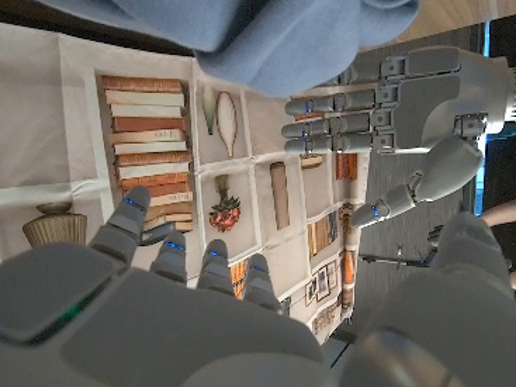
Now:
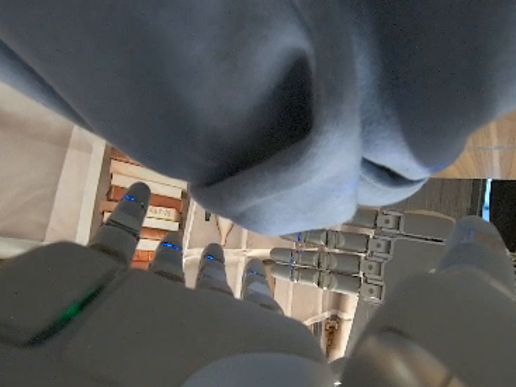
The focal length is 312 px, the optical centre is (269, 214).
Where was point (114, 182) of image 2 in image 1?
[115, 113]
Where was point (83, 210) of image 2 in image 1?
[95, 147]
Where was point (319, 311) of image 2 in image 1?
[332, 203]
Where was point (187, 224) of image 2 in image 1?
[193, 141]
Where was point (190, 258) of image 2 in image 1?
[204, 176]
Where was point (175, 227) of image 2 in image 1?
[182, 146]
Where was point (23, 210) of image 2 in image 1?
[41, 157]
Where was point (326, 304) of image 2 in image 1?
[337, 195]
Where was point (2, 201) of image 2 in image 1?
[20, 152]
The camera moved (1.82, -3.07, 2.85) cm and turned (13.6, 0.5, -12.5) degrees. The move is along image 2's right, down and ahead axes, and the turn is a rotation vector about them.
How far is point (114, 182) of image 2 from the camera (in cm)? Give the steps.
In image 1: (115, 113)
Lens distortion: small, but non-square pixels can throw off triangulation
Estimated depth ≈ 47.7 cm
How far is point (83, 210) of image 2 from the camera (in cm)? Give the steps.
In image 1: (95, 147)
Lens distortion: small, but non-square pixels can throw off triangulation
Estimated depth ≈ 44.6 cm
